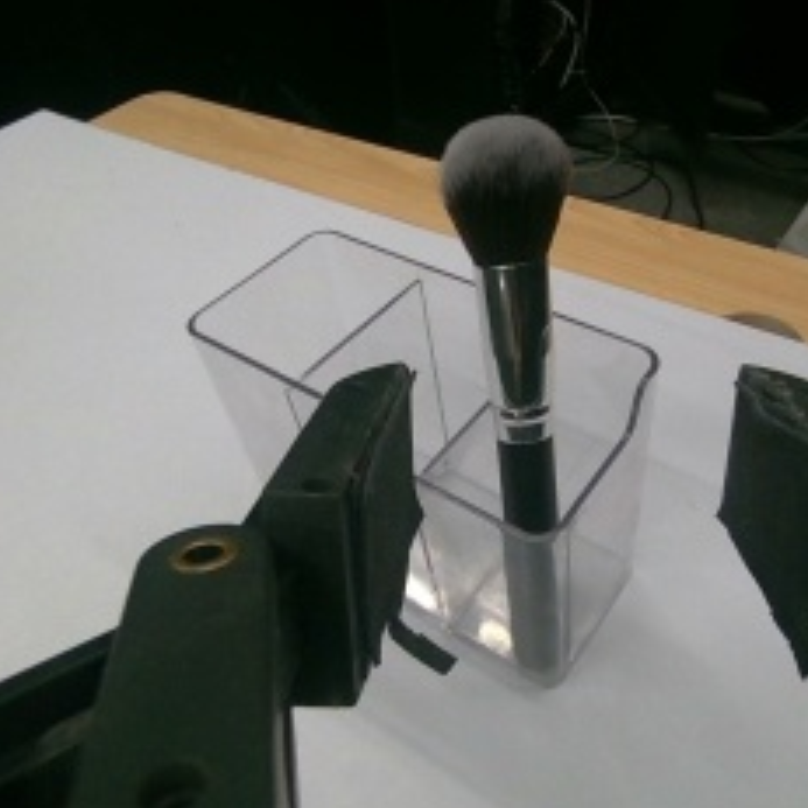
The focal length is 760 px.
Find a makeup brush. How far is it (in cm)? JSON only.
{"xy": [505, 155], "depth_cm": 18.7}
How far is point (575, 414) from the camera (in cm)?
24.6
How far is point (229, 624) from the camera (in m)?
0.060
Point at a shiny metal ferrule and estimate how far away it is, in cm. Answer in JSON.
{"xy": [512, 285], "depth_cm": 20.0}
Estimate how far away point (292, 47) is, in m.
1.358
